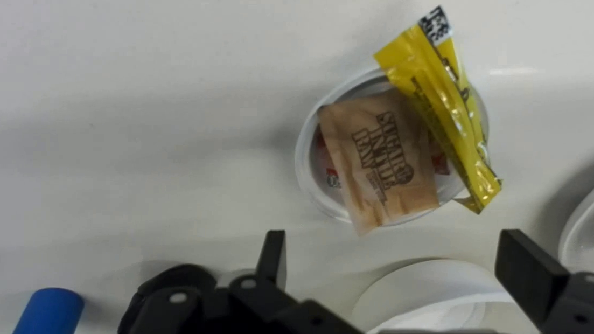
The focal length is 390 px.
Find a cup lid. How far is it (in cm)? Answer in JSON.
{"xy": [304, 158], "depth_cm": 20.0}
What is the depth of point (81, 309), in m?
0.250
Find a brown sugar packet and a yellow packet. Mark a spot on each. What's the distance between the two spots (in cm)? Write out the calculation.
Brown sugar packet: pixel (382, 158), depth ≈ 17.7 cm
Yellow packet: pixel (441, 112), depth ≈ 16.1 cm
Gap in the image plane ≈ 2.8 cm
Depth gap = 17.7 − 16.1 = 1.6 cm
Straight-line distance = √(gap in the image plane² + depth gap²) = √(2.8² + 1.6²) = 3.2 cm
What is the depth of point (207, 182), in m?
0.206
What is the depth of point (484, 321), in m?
0.281
